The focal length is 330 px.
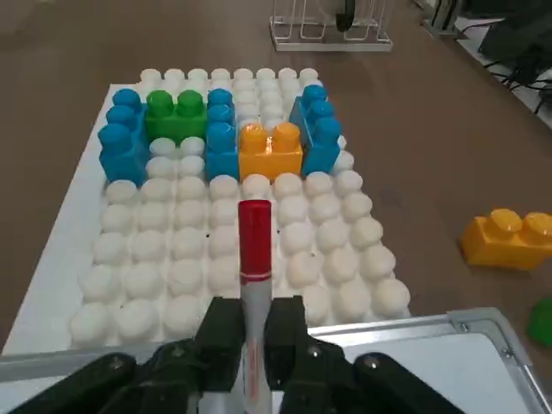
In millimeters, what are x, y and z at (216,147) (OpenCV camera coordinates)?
(-58, -59, 312)

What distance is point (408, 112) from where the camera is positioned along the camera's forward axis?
49.8cm

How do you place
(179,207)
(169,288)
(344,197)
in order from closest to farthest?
(169,288) → (179,207) → (344,197)

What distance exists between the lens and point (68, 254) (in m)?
0.28

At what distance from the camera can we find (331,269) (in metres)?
0.27

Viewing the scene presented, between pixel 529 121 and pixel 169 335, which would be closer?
pixel 169 335

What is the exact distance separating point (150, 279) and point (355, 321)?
0.16 metres

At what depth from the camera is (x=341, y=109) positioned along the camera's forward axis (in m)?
0.49

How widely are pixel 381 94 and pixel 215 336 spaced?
509 mm

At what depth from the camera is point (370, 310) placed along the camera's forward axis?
0.825ft

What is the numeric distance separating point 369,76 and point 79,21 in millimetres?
550

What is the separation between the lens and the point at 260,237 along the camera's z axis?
123mm

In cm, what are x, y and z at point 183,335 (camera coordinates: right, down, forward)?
(-6.6, 8.6, 22.9)

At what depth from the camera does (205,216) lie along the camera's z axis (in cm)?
30.1

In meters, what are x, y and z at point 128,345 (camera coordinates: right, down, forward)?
(-0.102, 0.092, 0.225)

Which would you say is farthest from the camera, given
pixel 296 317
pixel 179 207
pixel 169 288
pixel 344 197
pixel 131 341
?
pixel 344 197

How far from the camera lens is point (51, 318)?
247 millimetres

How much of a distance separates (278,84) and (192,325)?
34.8 centimetres

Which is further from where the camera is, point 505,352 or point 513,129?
point 513,129

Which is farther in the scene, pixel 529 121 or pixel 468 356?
pixel 529 121

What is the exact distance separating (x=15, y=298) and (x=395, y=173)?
393mm

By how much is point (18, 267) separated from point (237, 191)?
19.7 centimetres

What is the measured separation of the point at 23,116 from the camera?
16.39 inches
